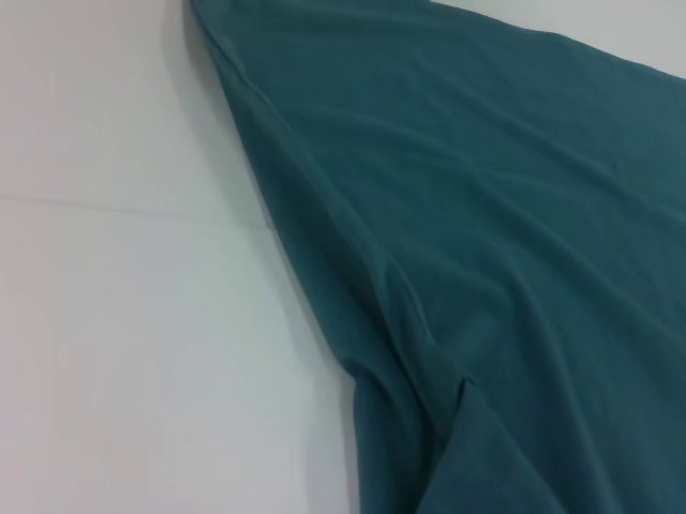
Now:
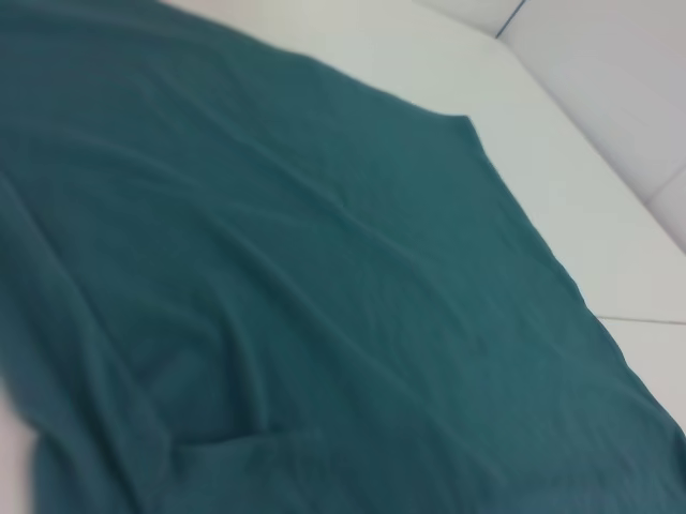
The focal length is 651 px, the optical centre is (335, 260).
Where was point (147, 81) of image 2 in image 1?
[408, 66]
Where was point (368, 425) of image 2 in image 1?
[680, 401]
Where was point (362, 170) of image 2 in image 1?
[629, 143]
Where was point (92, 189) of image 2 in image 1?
[374, 162]
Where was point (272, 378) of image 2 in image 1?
[569, 344]
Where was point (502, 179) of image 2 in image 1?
out of view
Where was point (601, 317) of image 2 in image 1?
out of view
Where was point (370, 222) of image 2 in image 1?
[646, 194]
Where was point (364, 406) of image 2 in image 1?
[673, 381]
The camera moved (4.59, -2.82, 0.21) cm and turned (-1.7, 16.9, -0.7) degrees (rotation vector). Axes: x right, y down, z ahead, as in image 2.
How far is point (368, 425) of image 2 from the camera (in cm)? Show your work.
In image 1: (680, 401)
Lens distortion: small
Without the rotation = (680, 401) rotated by (1.7, -16.9, 0.7) degrees = (459, 371)
Parallax in x = 459 - 368 = 91 px
Pixels from centre = 459 - 335 = 124 px
Depth = (focal length * move right - pixels from centre * move ahead) / parallax = (651 * 4.59 - 124 * 0.21) / 91 = (2988.09 - 26.04) / 91 = 2962.05 / 91 = 32.6 cm
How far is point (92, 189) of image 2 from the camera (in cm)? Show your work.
In image 1: (374, 162)
Lens distortion: small
Without the rotation = (374, 162) rotated by (1.7, -16.9, 0.7) degrees = (180, 138)
Parallax in x = 180 - 92 = 88 px
Pixels from centre = 180 - 335 = -155 px
Depth = (focal length * move right - pixels from centre * move ahead) / parallax = (651 * 4.59 - (-155) * 0.21) / 88 = (2988.09 - (-32.55)) / 88 = 3020.64 / 88 = 34.3 cm
